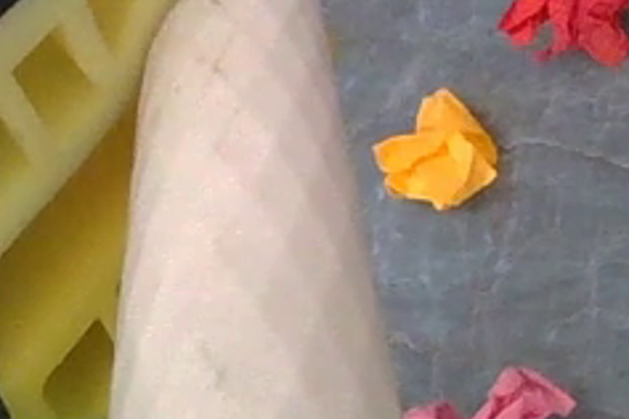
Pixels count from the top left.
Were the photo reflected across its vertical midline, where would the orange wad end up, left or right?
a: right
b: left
b: left

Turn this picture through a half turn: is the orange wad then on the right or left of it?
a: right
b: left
b: left

